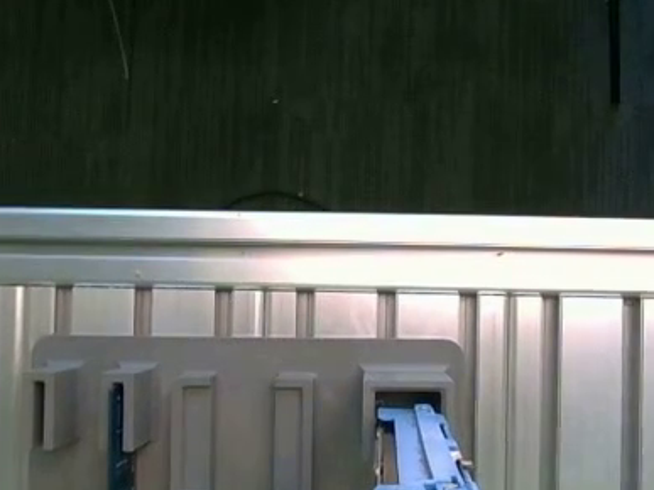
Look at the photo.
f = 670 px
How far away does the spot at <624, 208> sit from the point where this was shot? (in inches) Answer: Approx. 43.2in
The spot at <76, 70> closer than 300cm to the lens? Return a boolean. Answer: True
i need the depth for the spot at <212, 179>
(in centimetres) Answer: Approx. 116.4cm
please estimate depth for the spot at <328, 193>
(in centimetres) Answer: Approx. 114.4cm
